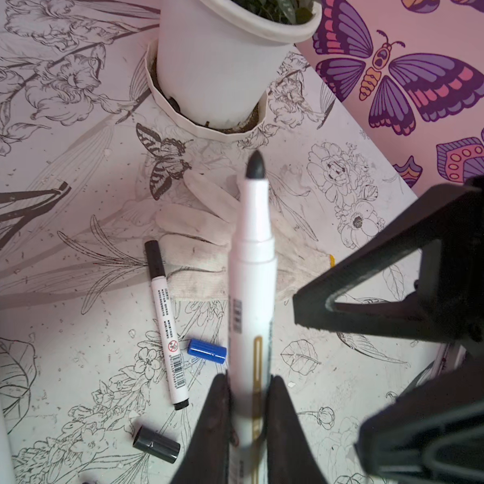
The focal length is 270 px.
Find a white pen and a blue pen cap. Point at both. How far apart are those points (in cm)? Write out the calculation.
White pen: at (252, 264), depth ≈ 6.8 cm
Blue pen cap: at (204, 350), depth ≈ 24.4 cm
Offset across the image ≈ 9.7 cm
Depth offset = 24.4 - 6.8 = 17.6 cm
Straight-line distance = sqrt(offset across the image^2 + depth offset^2) = sqrt(9.7^2 + 17.6^2) = 20.1 cm
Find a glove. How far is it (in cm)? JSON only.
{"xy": [196, 240], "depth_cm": 28.2}
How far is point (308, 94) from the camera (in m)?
0.46
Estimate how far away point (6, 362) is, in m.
0.20
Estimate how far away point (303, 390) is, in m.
0.28
